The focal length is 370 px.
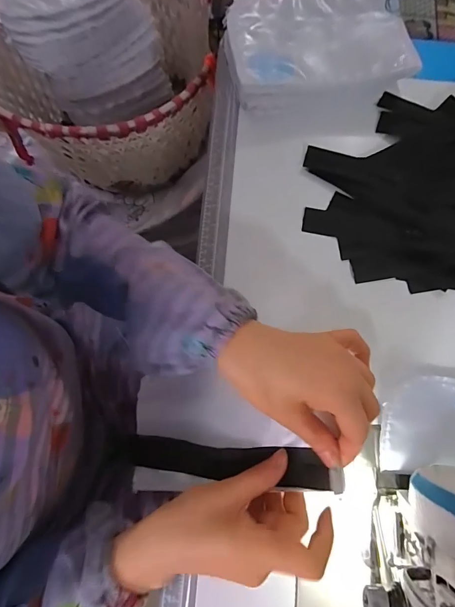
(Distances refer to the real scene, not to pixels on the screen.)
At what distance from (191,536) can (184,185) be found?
0.584 meters

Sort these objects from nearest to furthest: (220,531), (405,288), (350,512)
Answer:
(220,531) < (350,512) < (405,288)

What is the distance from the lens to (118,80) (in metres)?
0.691

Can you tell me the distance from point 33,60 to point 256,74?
0.442 meters

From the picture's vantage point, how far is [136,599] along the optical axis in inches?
11.41

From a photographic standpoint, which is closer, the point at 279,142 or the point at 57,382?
the point at 57,382

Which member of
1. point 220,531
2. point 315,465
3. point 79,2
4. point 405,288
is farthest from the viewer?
point 79,2

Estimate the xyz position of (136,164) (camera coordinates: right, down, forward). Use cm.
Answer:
(-16.0, -24.3, 64.9)

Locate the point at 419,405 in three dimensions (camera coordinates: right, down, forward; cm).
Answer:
(19.3, 10.3, 36.2)

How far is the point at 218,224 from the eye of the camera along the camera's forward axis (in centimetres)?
42.7

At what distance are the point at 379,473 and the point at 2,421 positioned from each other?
0.335 meters

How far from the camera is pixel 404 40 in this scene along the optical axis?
426 millimetres

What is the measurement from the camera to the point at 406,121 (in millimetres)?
446

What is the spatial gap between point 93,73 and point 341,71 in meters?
0.454

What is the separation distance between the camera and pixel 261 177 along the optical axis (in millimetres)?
431

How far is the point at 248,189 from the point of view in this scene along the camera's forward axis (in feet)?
1.401

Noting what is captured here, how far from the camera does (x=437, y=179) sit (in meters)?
0.410

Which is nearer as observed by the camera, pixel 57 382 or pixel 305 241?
pixel 57 382

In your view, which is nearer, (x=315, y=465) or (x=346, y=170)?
(x=315, y=465)

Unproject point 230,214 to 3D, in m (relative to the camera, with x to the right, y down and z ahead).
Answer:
(0.004, -0.102, 0.423)

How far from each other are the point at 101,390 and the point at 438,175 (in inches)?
19.54

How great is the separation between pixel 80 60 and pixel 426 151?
0.573m

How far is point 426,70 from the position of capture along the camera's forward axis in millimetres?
465
